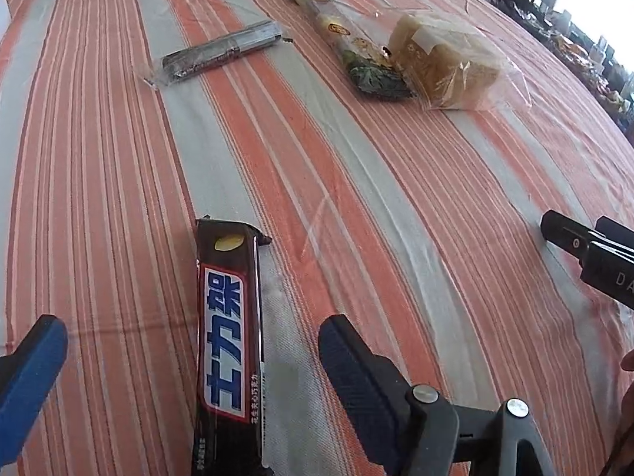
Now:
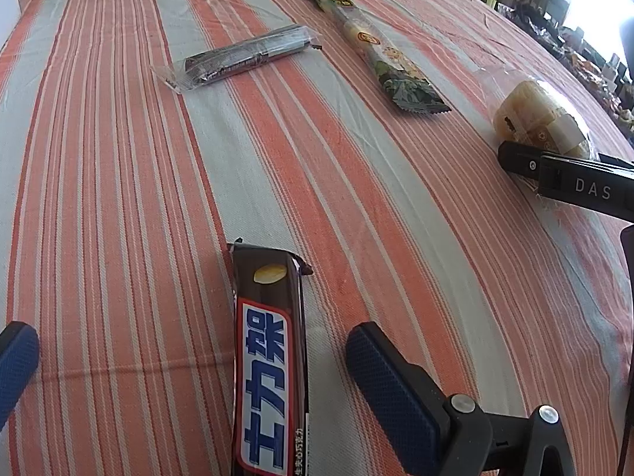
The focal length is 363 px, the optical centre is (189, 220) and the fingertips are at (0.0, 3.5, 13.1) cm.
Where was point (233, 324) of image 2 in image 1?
[198, 286]
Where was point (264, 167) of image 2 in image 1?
[231, 153]
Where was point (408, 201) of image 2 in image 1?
[369, 178]
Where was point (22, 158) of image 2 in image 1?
[17, 153]
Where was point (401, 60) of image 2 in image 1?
[370, 49]
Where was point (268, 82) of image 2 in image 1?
[239, 75]
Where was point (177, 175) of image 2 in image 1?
[153, 161]
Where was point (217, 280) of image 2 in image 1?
[187, 251]
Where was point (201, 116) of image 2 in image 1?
[176, 109]
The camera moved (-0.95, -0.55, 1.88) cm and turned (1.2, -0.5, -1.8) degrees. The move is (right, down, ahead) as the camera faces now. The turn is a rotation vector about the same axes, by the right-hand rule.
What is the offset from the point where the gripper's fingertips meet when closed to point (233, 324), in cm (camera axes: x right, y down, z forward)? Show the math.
In image 1: (198, 286)
Lens distortion: small
Corrected for the turn = (198, 286) rotated by (-1.2, 0.5, 1.8) degrees = (199, 294)
Shift in x = 199 - 233 = -34 px
Pixels from centre = 199 - 189 = 10 px
Depth = (focal length × move right - pixels from centre × move ahead) / shift = (363 × (-0.95) - 10 × 1.88) / (-34) = (-344.85 - 18.8) / (-34) = -363.65 / (-34) = 10.7 cm
Right of the camera = (x - centre x) × depth / focal length = (233 - 189) × 10.7 / 363 = 1.3 cm
Down from the camera = (y - centre y) × depth / focal length = (324 - 220) × 10.7 / 363 = 3.1 cm
From the fingertips = (right, down, depth) - fingertips = (1.3, 3.1, 10.7) - (0.0, 3.5, 13.1) = (1.3, -0.4, -2.4) cm
Between the fingers? yes
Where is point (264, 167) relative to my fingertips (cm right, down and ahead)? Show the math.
In image 1: (231, 153)
Lens distortion: small
Corrected for the turn = (231, 153) rotated by (-1.2, 0.5, 1.8) degrees = (236, 162)
Shift in x = 236 - 264 = -28 px
Pixels from centre = 236 - 189 = 47 px
Depth = (focal length × move right - pixels from centre × move ahead) / shift = (363 × (-0.95) - 47 × 1.88) / (-28) = (-344.85 - 88.36) / (-28) = -433.21 / (-28) = 15.5 cm
Right of the camera = (x - centre x) × depth / focal length = (264 - 189) × 15.5 / 363 = 3.2 cm
Down from the camera = (y - centre y) × depth / focal length = (167 - 220) × 15.5 / 363 = -2.3 cm
From the fingertips = (right, down, depth) - fingertips = (3.2, -2.3, 15.5) - (0.0, 3.5, 13.1) = (3.2, -5.8, 2.4) cm
Between the fingers? no
